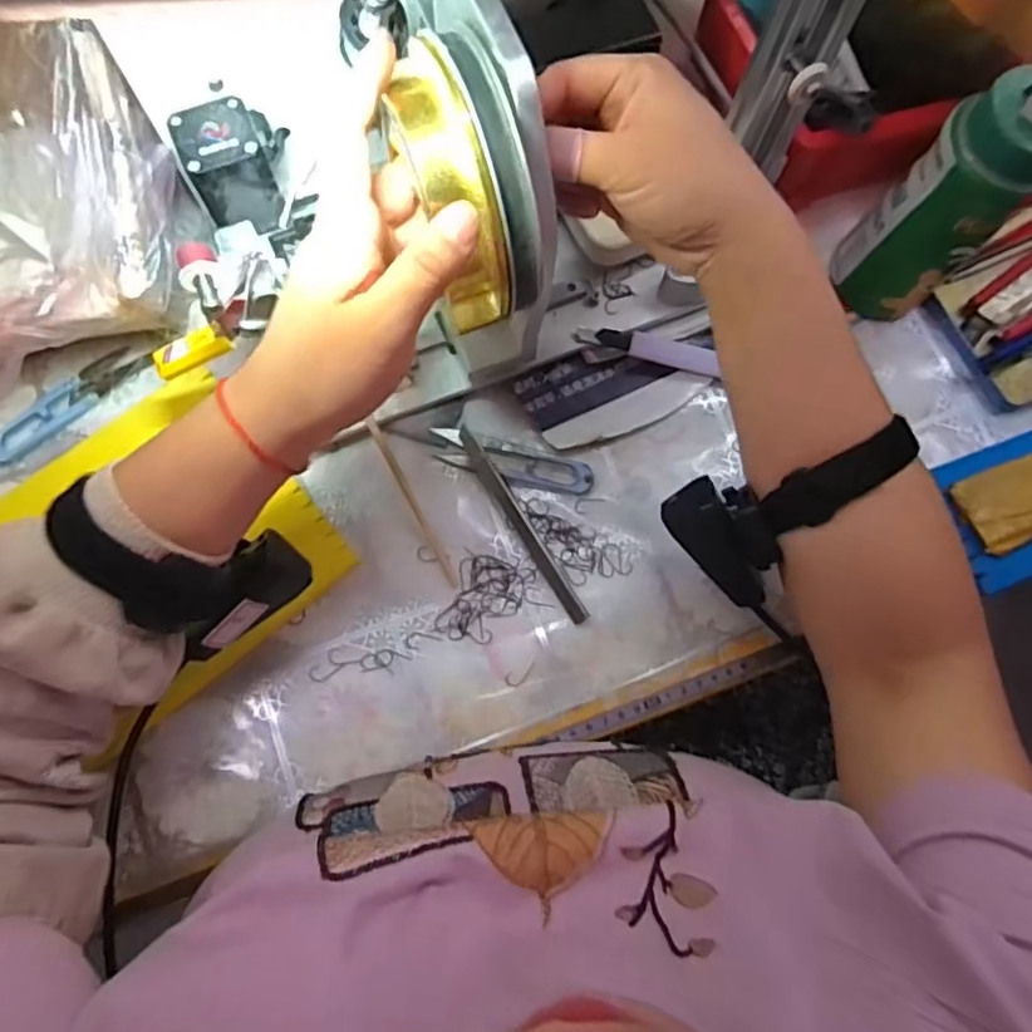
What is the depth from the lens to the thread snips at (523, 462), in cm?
43.8
